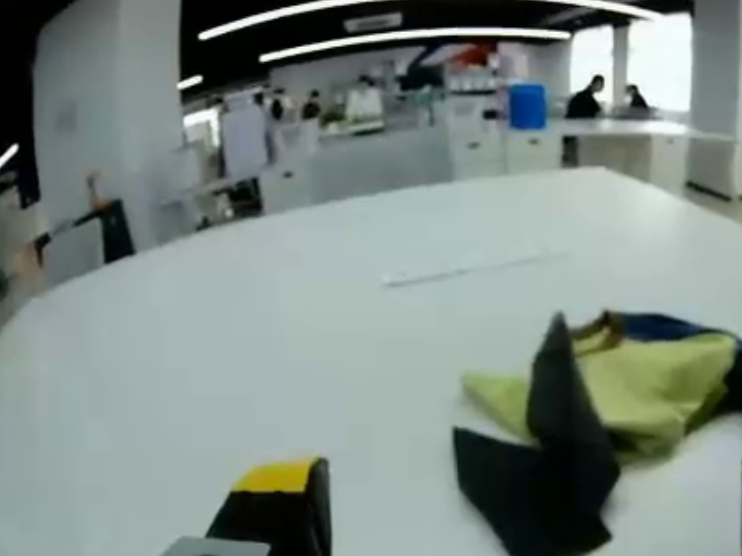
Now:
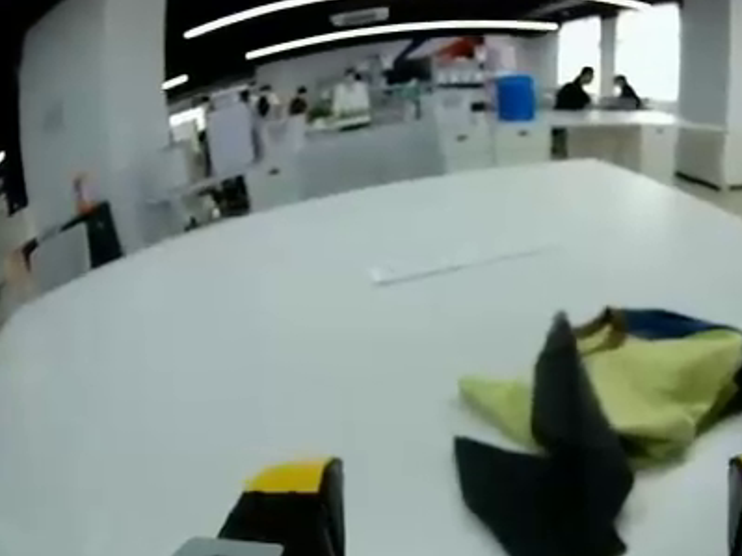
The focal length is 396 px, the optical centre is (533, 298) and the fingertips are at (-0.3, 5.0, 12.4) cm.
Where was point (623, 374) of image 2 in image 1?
[617, 374]
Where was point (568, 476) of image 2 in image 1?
[559, 469]
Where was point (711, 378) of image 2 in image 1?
[701, 379]
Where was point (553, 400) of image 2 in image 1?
[548, 397]
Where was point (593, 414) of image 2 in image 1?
[584, 411]
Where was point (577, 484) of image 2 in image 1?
[568, 476]
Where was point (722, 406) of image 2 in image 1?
[712, 406]
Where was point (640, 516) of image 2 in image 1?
[626, 507]
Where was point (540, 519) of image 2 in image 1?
[531, 508]
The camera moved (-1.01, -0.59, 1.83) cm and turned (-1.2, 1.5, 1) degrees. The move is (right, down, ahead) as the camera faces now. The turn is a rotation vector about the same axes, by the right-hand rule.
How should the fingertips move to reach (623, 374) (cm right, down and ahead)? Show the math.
Match in image 1: (617, 374)
Lens distortion: small
Without the rotation = (617, 374) rotated by (1.2, -1.5, -1) degrees = (607, 364)
Parallax in x = 607 - 623 = -16 px
Pixels from centre = 607 - 533 = 74 px
Depth = (focal length * move right - pixels from centre * move ahead) / parallax = (396 * (-1.01) - 74 * 1.83) / (-16) = (-399.96 - 135.42) / (-16) = -535.38 / (-16) = 33.5 cm
Right of the camera ≈ 7.9 cm
Down from the camera ≈ 6.6 cm
From the fingertips = (right, down, depth) - fingertips = (7.9, 6.6, 33.5) - (-0.3, 5.0, 12.4) = (8.2, 1.6, 21.1) cm
Between the fingers? no
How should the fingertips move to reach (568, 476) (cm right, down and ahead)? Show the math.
Match in image 1: (559, 469)
Lens distortion: too large to triangulate
Estimated depth ≈ 25.7 cm
Right of the camera ≈ 2.4 cm
Down from the camera ≈ 12.5 cm
From the fingertips = (right, down, depth) - fingertips = (2.4, 12.5, 25.7) - (-0.3, 5.0, 12.4) = (2.7, 7.5, 13.3) cm
Between the fingers? no
